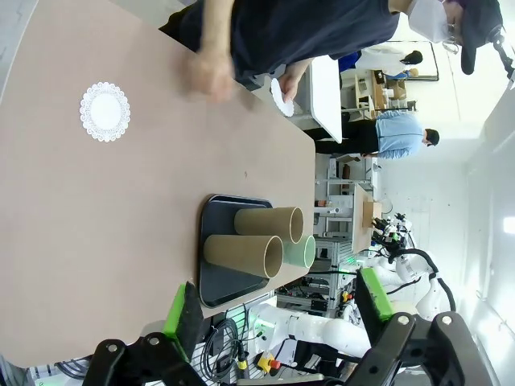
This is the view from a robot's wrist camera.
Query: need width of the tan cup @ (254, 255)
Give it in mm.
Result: 72 mm
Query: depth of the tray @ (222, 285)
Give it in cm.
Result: 68.7 cm
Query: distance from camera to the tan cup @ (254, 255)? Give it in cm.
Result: 54.7 cm
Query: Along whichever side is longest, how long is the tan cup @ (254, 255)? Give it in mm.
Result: 171 mm
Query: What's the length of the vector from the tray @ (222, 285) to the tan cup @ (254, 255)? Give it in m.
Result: 0.193 m
